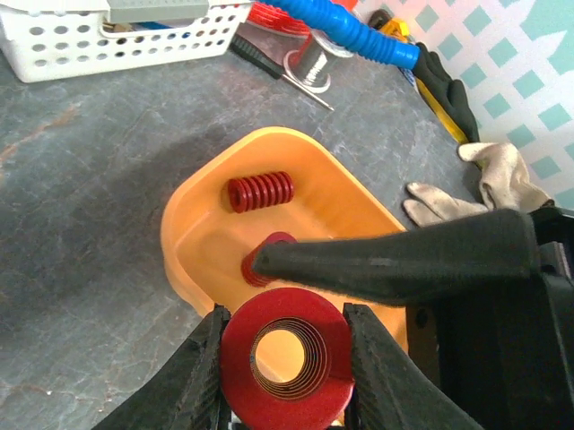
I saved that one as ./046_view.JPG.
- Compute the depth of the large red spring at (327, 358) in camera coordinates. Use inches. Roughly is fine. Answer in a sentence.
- Along the camera's viewing axis, the large red spring at (327, 358) is 3 in out.
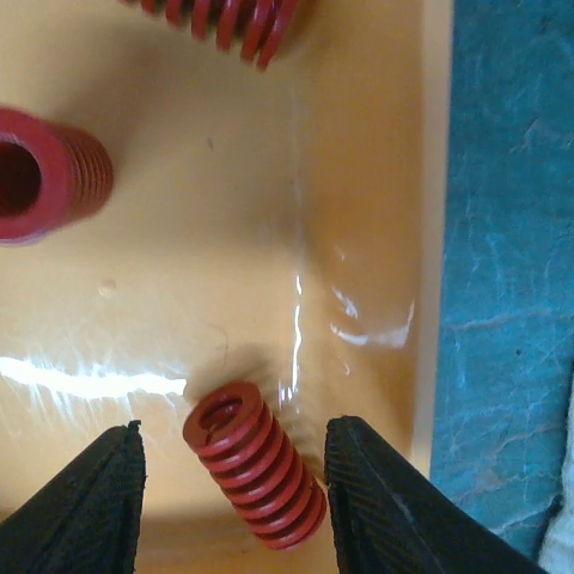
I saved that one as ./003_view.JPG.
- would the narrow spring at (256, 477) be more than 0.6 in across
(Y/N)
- Y
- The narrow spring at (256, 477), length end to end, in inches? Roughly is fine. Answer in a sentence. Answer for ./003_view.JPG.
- The estimate for the length of the narrow spring at (256, 477) is 2 in.
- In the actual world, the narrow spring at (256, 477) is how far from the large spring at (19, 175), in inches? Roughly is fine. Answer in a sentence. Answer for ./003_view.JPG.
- The actual distance between the narrow spring at (256, 477) and the large spring at (19, 175) is close to 4 in.
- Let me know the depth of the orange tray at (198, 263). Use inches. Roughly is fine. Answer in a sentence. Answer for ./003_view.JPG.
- The orange tray at (198, 263) has a depth from the camera of 6 in.
